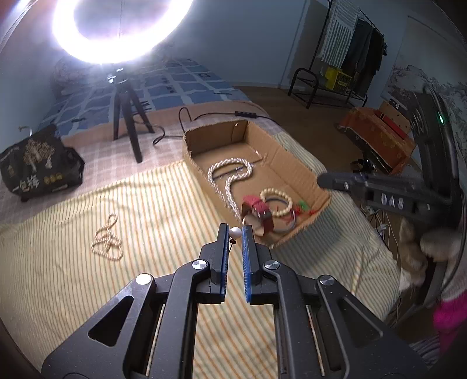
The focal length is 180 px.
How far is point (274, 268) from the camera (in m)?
0.07
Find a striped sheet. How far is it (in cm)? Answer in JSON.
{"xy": [235, 337], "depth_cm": 17.3}
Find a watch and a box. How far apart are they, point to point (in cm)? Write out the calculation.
Watch: pixel (253, 205), depth ≈ 24.3 cm
Box: pixel (210, 144), depth ≈ 38.5 cm
Difference across the image ≈ 14.1 cm
Depth difference = 38.5 - 24.3 = 14.2 cm
Straight-line distance = √(difference across the image² + depth difference²) = √(14.1² + 14.2²) = 20.0 cm
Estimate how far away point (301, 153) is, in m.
0.45
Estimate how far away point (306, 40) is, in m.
1.51
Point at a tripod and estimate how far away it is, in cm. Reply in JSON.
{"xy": [125, 95], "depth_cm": 28.0}
